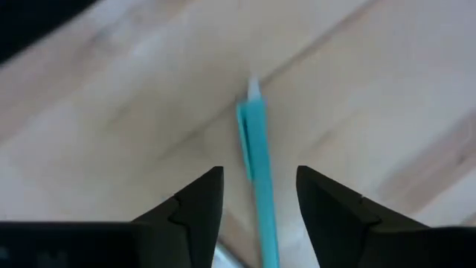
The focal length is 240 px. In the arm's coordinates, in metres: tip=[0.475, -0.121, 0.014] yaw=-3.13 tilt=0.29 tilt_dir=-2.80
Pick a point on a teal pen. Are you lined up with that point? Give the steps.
Teal pen: at (257, 167)
Spot straight below the gripper: (255, 171)
Error right in the picture ≈ 0.001 m
Error up in the picture ≈ 0.002 m
Picture right, in the arm's axes = (cos(yaw), sin(yaw)) = (cos(-3.13), sin(-3.13)) = (-1.000, -0.012)
Picture up, in the arm's axes = (-sin(yaw), cos(yaw)) = (0.012, -1.000)
Move = error right * picture right + error up * picture up = 0.001 * (-1.000, -0.012) + 0.002 * (0.012, -1.000) = (-0.001, -0.002) m
New position = tip + move = (0.475, -0.121) + (-0.001, -0.002) = (0.474, -0.123) m
Distance to move = sqrt((-0.001)^2 + (-0.002)^2) = 0.002 m
Lined up (within 0.02 m)? 0.002 < 0.02, so yes
